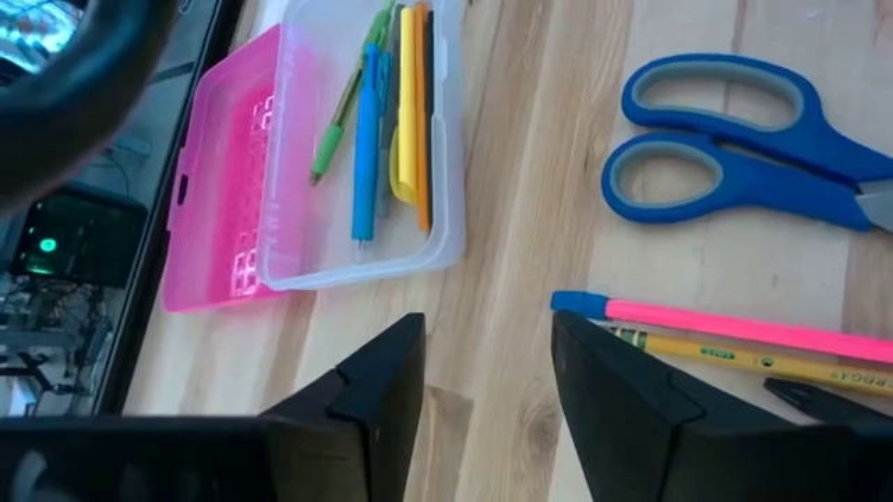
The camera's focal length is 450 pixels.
(1) Say how the jaws should travel, in their own frame, to arrive at the yellow pencil at (869, 381). (Unit: inches) Roughly is fine. Don't use digits.
Solution: right five inches, down one inch and forward one inch
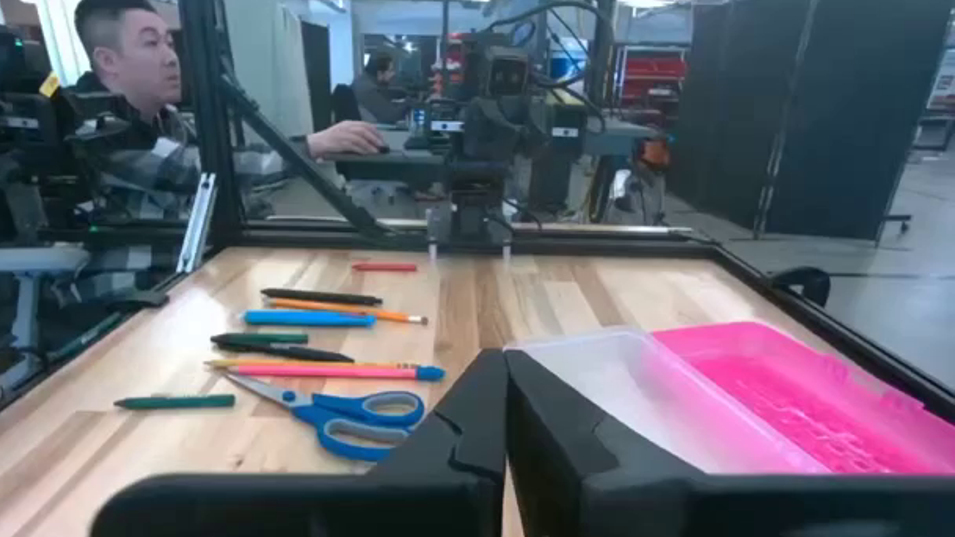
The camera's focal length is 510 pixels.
(2) Say how the jaws should travel, in their own frame, to arrive at the green pencil at (220, 401). (Unit: inches) Roughly is fine. Don't use digits.
Solution: left eight inches, down seven inches and forward nine inches
